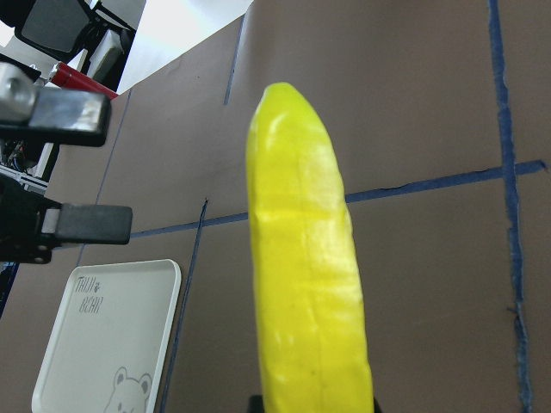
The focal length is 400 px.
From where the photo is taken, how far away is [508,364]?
27.4 cm

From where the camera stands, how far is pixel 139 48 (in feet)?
4.38

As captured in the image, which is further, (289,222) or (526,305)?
(526,305)

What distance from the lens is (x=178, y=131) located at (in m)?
0.73

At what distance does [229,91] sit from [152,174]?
21.7 centimetres

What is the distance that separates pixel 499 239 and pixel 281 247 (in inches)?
10.19

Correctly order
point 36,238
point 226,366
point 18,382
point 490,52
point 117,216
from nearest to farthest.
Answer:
1. point 36,238
2. point 117,216
3. point 490,52
4. point 226,366
5. point 18,382

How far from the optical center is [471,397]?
0.927ft

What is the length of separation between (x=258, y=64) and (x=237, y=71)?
0.05 meters

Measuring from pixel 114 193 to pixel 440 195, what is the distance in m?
0.68

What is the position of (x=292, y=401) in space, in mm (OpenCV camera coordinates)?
(4, 50, 101)

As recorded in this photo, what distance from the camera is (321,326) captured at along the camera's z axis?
0.11 m

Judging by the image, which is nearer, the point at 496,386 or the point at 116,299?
the point at 496,386

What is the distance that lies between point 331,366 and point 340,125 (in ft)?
1.26

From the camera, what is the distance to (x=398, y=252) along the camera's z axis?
1.175 ft

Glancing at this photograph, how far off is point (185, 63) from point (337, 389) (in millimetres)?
810

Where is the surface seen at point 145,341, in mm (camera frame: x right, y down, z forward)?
(-186, 194, 567)

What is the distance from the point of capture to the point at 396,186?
38.2cm

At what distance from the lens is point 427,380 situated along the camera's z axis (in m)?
0.31

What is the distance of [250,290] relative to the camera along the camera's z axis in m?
0.47

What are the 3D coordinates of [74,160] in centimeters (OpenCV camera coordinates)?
(-55.1, -12.2, 108.4)

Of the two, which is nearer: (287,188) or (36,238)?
(287,188)

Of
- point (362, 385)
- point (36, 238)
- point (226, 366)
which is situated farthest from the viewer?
point (226, 366)
